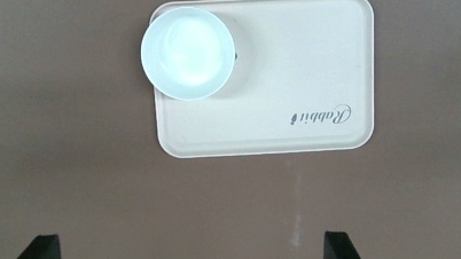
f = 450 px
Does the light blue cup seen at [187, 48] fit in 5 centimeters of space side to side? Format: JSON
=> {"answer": false}
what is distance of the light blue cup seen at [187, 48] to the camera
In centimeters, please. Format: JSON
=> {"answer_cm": 59.6}
